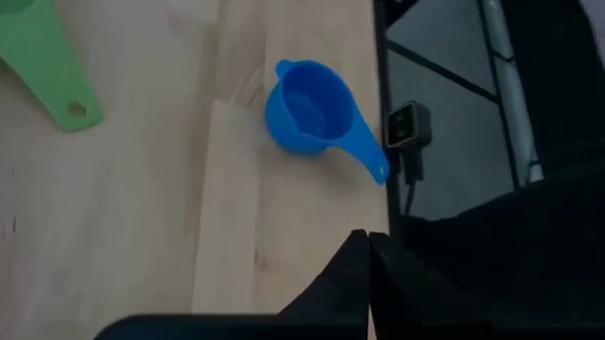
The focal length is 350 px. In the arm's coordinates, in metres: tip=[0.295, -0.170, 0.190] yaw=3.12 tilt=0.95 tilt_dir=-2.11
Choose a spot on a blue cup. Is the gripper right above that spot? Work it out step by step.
Blue cup: pixel (313, 117)
Spot straight below the gripper: (201, 308)
Error right in the image ≈ 0.077 m
Error up in the image ≈ 0.191 m
Image right, in the arm's axes = (cos(yaw), sin(yaw)) = (cos(3.12), sin(3.12)) = (-1.000, 0.022)
Image up, in the arm's axes = (-sin(yaw), cos(yaw)) = (-0.022, -1.000)
Move = error right × image right + error up × image up = 0.077 × (-1.000, 0.022) + 0.191 × (-0.022, -1.000) = (-0.081, -0.189) m
Target = tip + move = (0.295, -0.170) + (-0.081, -0.189) = (0.214, -0.359) m
Distance to move = √((-0.081)² + (-0.189)²) = 0.206 m
Lined up (within 0.02 m)? 0.206 ≥ 0.02, so no
